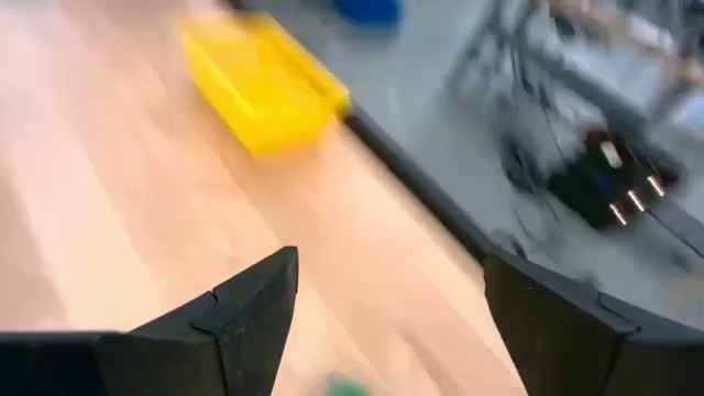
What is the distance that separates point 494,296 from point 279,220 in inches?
9.10

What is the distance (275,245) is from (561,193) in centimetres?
210.7

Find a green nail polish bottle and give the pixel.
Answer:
(347, 387)

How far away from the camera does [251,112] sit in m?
0.302

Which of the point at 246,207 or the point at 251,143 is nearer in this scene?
the point at 246,207

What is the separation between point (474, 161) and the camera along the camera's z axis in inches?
81.80

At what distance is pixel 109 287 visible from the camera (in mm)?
226

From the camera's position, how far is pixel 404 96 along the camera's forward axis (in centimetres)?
229.4

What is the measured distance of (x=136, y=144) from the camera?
0.307 m

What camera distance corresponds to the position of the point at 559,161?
1980 mm

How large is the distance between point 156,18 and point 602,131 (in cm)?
207.5

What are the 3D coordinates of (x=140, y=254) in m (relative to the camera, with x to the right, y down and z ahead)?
(-0.148, 0.038, 0.247)

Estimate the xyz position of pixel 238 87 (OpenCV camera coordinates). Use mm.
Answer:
(-131, -129, 406)

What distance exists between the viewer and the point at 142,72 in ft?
1.210

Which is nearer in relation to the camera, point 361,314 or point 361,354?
point 361,354

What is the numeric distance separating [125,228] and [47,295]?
6.0cm

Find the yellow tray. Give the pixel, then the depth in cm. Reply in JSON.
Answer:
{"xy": [264, 94], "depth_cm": 41.1}

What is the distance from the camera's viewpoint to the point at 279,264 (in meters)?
0.090

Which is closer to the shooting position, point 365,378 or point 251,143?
point 365,378
